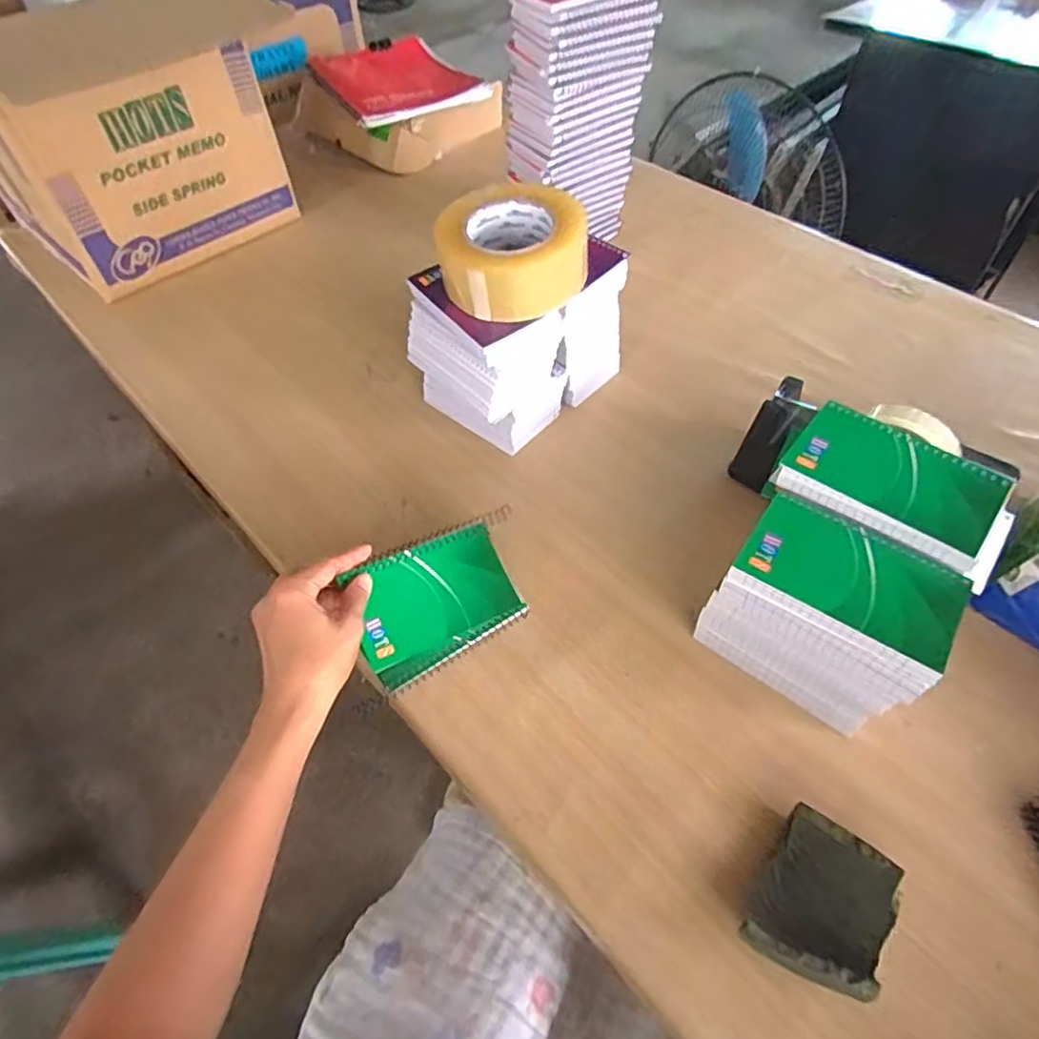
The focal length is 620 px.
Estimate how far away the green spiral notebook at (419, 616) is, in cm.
50.8
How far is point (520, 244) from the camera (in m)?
0.526
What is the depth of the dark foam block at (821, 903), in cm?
37.9
